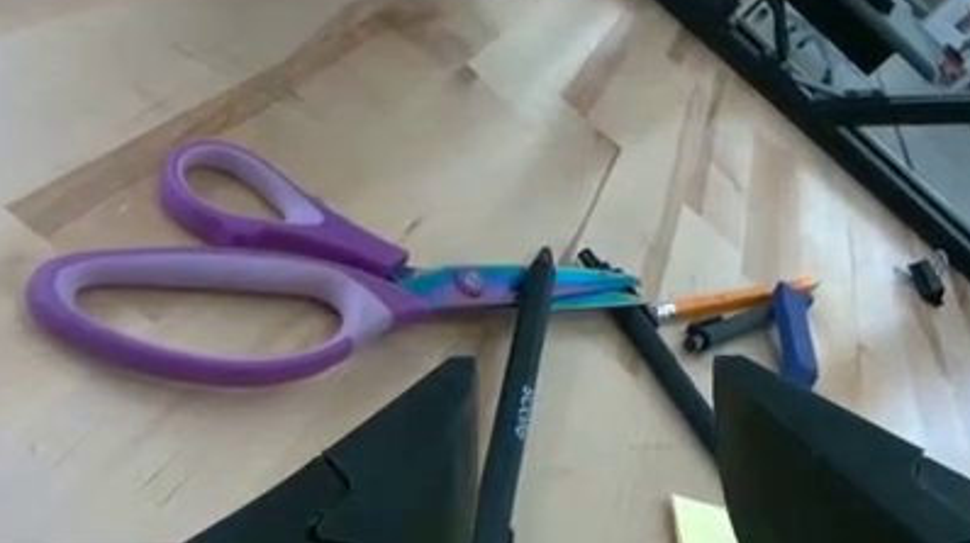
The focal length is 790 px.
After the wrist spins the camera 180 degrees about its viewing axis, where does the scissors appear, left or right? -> Right
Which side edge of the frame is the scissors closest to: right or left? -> Left
